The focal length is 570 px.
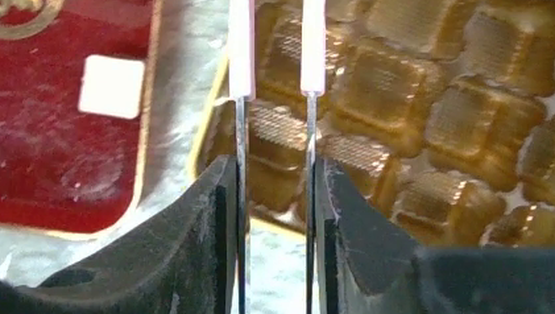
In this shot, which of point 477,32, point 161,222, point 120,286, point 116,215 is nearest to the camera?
point 120,286

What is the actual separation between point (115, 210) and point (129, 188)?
1.3 centimetres

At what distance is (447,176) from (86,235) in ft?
0.59

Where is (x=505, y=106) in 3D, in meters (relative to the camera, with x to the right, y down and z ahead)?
(0.108, -0.024, 0.264)

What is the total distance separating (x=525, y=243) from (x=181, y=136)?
0.566 ft

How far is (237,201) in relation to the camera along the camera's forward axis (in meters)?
0.13

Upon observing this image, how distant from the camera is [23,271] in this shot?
12.53 inches

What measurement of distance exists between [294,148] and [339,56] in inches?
2.00

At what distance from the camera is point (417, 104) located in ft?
0.90

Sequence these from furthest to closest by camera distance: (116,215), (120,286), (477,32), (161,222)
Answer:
(116,215) > (477,32) > (161,222) > (120,286)

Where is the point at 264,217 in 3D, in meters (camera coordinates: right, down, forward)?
(-0.005, 0.025, 0.246)

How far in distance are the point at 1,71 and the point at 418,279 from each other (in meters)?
0.30

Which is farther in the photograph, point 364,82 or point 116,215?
point 116,215

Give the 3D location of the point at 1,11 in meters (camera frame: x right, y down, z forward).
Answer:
(-0.139, -0.074, 0.287)

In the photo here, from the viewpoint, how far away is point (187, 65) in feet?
0.95

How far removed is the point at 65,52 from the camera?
290 millimetres

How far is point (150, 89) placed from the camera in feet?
0.90

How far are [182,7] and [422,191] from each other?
0.493 feet

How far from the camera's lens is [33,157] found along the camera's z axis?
302 mm

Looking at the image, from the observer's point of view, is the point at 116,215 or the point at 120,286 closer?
the point at 120,286

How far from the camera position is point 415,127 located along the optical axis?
0.28 m

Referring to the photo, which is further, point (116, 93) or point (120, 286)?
point (116, 93)

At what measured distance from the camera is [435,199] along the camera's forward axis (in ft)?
0.92
